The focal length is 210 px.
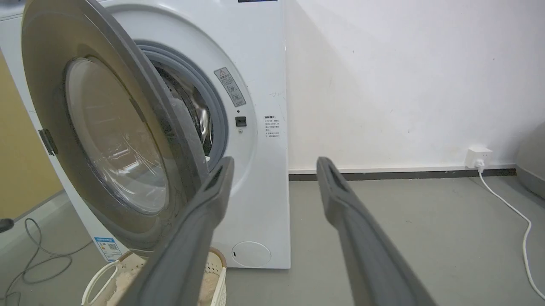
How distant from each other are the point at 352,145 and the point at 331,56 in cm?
40.6

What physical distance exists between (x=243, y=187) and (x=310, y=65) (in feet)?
1.971

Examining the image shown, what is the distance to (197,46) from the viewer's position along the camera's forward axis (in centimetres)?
39.5

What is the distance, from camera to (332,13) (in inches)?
30.38

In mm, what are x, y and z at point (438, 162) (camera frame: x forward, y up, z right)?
(1005, -52, 820)

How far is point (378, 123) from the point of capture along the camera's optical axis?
3.057ft

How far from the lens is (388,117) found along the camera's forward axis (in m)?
0.921

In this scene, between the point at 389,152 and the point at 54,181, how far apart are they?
1635mm

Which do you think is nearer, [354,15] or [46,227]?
[354,15]

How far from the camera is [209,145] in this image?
0.496m

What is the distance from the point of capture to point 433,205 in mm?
863

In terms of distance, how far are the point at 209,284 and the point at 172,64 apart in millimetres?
537

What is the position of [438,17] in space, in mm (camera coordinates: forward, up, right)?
(754, 512, 632)

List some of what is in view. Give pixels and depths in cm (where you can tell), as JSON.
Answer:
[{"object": "door", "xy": [110, 131]}, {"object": "wall socket", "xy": [477, 157], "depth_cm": 94.4}, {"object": "white washing machine", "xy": [259, 128], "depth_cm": 43.6}]

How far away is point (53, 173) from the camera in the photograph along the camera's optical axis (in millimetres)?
969

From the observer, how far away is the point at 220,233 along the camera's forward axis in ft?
1.877

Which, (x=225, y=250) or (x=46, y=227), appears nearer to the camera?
(x=225, y=250)

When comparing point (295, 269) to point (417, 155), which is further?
point (417, 155)
